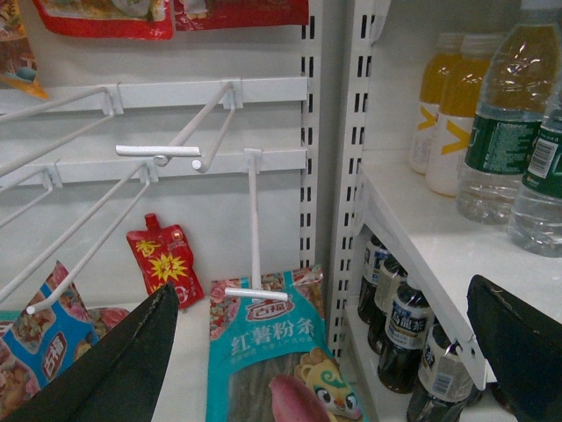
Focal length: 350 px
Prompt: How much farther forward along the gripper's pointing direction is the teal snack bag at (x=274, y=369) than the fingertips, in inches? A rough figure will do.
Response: 9 inches

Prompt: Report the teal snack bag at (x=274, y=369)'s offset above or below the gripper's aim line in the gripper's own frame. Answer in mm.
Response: down 332 millimeters

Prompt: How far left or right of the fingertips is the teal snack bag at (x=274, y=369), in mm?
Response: left 27 millimeters

